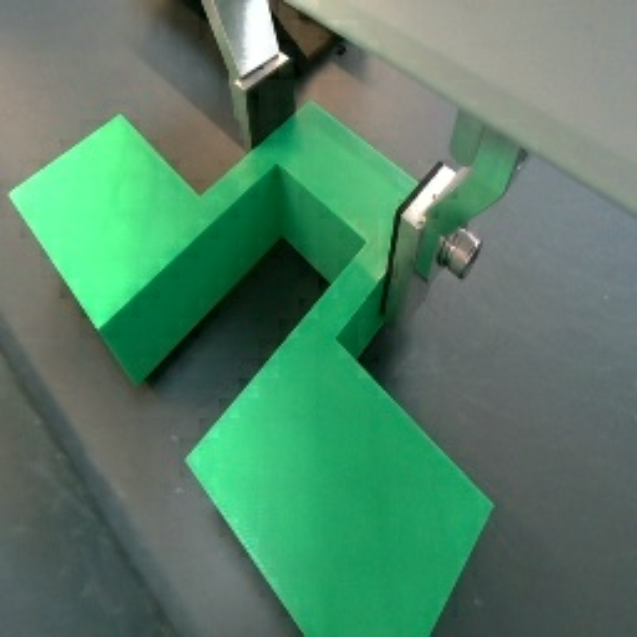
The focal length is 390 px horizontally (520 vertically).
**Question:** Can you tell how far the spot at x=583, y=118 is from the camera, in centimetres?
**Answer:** roughly 5.7 cm

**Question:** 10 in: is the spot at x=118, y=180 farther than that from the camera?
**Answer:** no

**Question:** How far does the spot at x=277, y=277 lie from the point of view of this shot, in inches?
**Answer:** roughly 6.4 in

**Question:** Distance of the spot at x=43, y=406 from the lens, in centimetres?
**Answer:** roughly 14.0 cm

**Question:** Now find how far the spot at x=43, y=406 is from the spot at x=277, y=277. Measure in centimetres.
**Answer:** roughly 9.4 cm

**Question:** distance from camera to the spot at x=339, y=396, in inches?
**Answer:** roughly 4.3 in

